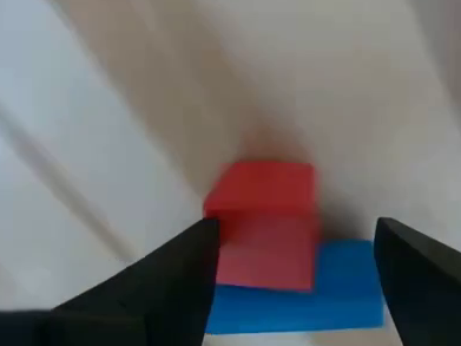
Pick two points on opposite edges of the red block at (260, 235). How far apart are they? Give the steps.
Actual size ~ 4.0 cm
Opposite edges: (258, 287), (264, 160)
Size in pixels = sqrt((264 - 258)**2 + (287 - 160)**2) = 127 px
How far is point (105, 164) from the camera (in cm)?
13.0
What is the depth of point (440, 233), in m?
0.143
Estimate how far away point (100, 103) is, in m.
0.120
